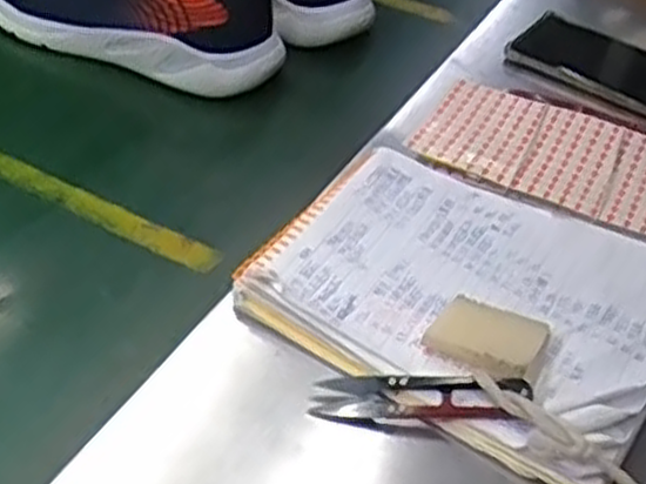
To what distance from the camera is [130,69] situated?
0.69 metres

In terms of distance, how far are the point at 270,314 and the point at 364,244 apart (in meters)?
0.07

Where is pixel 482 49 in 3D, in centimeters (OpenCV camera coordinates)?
(11.9, -14.3, 68.7)

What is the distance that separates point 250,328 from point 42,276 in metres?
0.13

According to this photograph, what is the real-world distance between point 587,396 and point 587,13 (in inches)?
18.65

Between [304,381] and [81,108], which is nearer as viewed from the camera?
[304,381]

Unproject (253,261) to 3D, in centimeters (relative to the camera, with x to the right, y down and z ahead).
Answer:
(-3.7, 1.0, 50.2)

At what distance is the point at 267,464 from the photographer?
1.413 ft

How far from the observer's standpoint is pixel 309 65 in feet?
2.39

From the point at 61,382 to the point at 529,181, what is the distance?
29.3 cm

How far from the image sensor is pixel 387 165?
1.857ft

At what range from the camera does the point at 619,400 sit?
0.44m

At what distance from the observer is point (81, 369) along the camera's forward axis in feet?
1.62

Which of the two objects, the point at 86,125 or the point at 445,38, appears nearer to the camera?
the point at 86,125

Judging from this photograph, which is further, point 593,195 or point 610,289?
point 593,195

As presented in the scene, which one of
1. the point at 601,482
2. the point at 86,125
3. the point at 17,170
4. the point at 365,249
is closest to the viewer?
the point at 601,482

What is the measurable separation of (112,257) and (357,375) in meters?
0.18

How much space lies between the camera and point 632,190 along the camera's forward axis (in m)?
0.55

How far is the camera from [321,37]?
714 mm

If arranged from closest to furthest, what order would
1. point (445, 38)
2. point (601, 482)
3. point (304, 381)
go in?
point (601, 482)
point (304, 381)
point (445, 38)

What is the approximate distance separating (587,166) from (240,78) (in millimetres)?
251

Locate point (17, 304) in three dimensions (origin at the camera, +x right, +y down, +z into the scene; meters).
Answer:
(-0.166, 0.034, 0.519)

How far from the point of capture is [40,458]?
1.490 feet
